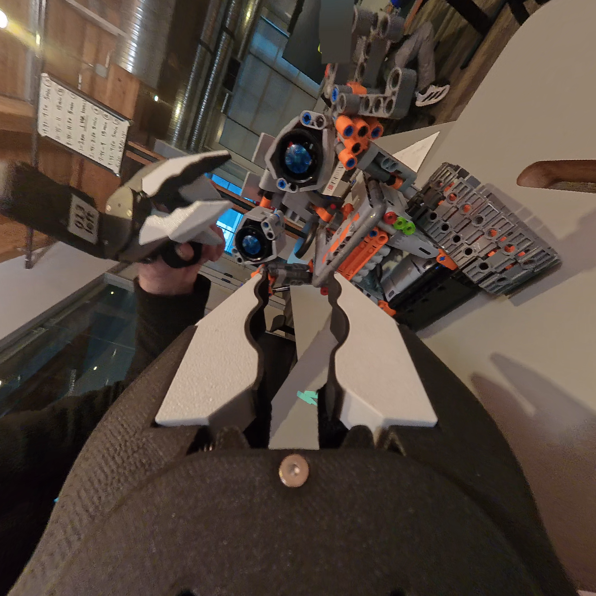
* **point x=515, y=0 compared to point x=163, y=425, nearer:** point x=163, y=425
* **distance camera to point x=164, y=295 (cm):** 32.3
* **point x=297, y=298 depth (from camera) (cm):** 113.3
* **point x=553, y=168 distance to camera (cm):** 18.9
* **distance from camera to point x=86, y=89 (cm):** 288.9
